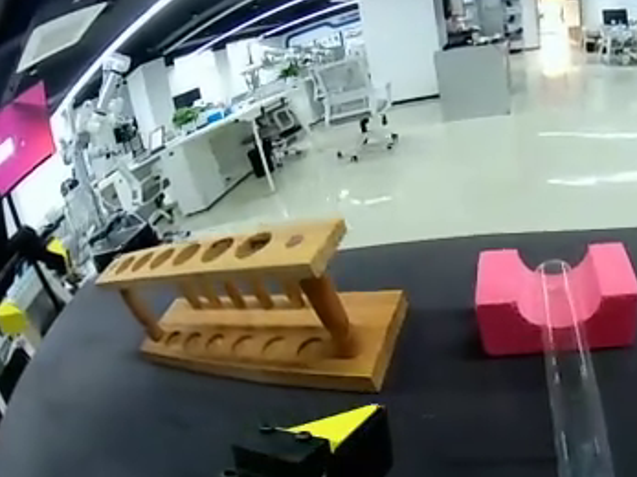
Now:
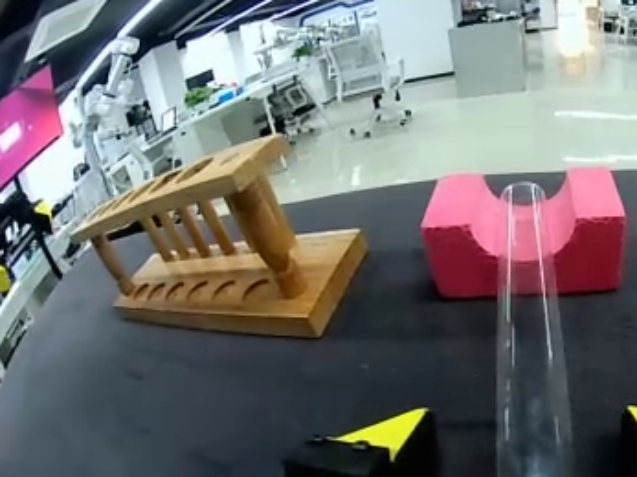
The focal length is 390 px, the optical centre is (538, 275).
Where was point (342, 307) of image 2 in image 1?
[394, 362]
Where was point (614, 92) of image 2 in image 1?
[596, 113]
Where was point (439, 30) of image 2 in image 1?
[425, 52]
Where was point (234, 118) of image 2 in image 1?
[221, 139]
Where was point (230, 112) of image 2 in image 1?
[218, 133]
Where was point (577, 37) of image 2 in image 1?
[559, 57]
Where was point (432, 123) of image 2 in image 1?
[418, 147]
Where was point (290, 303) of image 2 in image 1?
[350, 363]
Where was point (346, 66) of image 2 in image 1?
[332, 89]
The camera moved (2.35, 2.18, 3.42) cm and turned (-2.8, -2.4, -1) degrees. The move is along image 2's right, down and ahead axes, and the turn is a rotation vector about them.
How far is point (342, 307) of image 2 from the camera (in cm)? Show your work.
In image 1: (394, 362)
Lens distortion: too large to triangulate
Depth by eye ~ 16.8 cm
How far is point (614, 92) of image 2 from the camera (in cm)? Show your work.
In image 1: (596, 113)
Lens distortion: too large to triangulate
Depth by eye ~ 323.9 cm
